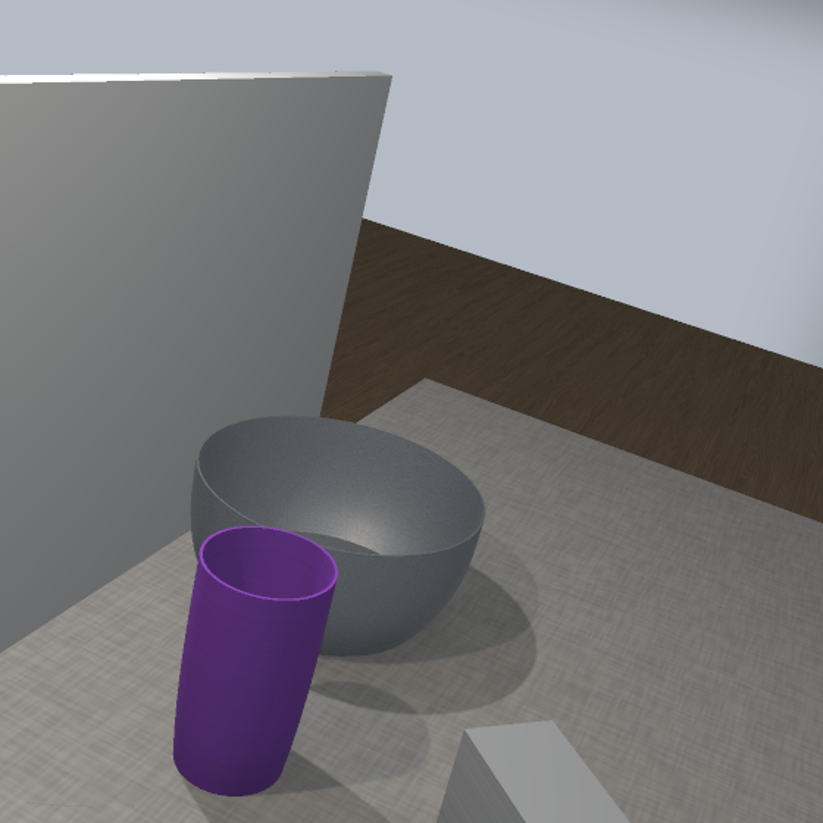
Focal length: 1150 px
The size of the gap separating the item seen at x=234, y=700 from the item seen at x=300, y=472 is 2.5 inches.
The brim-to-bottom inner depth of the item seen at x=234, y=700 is 5.3 inches.
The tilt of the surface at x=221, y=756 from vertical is 4 deg.
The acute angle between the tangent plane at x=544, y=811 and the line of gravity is 90 deg.
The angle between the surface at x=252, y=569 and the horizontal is 90 deg.
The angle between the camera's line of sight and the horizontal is 22 deg.
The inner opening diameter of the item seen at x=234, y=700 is 3.0 inches.
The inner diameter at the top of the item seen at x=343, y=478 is 8.6 inches.
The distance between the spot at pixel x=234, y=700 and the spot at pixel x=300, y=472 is 13.9 inches.
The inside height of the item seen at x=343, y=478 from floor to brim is 3.8 inches.
